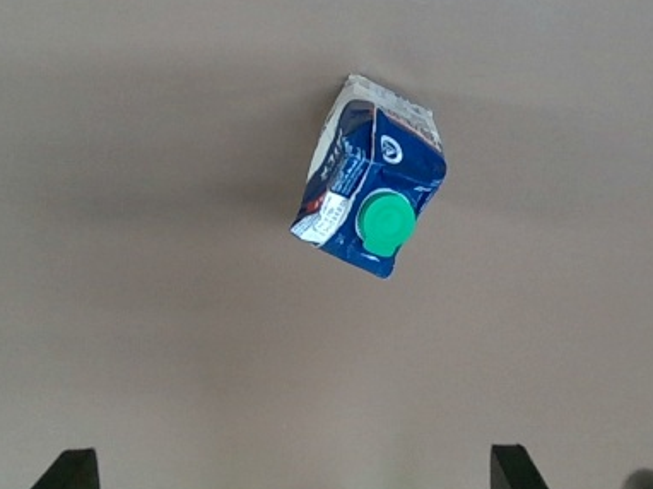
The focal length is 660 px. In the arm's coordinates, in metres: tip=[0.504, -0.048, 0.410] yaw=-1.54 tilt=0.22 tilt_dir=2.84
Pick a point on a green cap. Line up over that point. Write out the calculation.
Green cap: at (387, 217)
Spot straight below the gripper: (343, 201)
Error right in the picture ≈ 0.025 m
Error up in the picture ≈ -0.011 m
Picture right, in the arm's axes = (cos(yaw), sin(yaw)) = (cos(-1.54), sin(-1.54)) = (0.031, -1.000)
Picture up, in the arm's axes = (-sin(yaw), cos(yaw)) = (1.000, 0.031)
Move = error right · picture right + error up · picture up = 0.025 · (0.031, -1.000) + (-0.011) · (1.000, 0.031) = (-0.010, -0.025) m
Goal = tip + move = (0.504, -0.048) + (-0.010, -0.025) = (0.494, -0.073) m
Length of the move = √((-0.010)² + (-0.025)²) = 0.027 m
Lined up before moving (within 0.02 m)? 0.027 ≥ 0.02, so no
